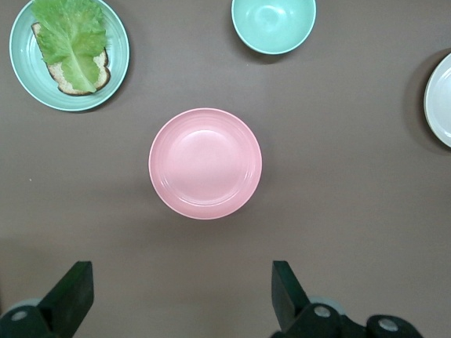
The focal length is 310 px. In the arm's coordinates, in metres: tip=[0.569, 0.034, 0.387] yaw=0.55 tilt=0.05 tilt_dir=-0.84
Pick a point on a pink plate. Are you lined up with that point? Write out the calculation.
Pink plate: pixel (205, 153)
Where the gripper would land: (194, 157)
Error right in the picture ≈ 0.020 m
Error up in the picture ≈ 0.006 m
Picture right, in the arm's axes = (cos(yaw), sin(yaw)) = (cos(0.55), sin(0.55)) = (0.853, 0.523)
Picture up, in the arm's axes = (-sin(yaw), cos(yaw)) = (-0.523, 0.853)
Move = error right * picture right + error up * picture up = 0.020 * (0.853, 0.523) + 0.006 * (-0.523, 0.853) = (0.014, 0.016) m
Target = tip + move = (0.569, 0.034) + (0.014, 0.016) = (0.583, 0.050) m
Length of the move = sqrt(0.014^2 + 0.016^2) = 0.021 m
Lined up (within 0.02 m)? 0.021 >= 0.02, so no
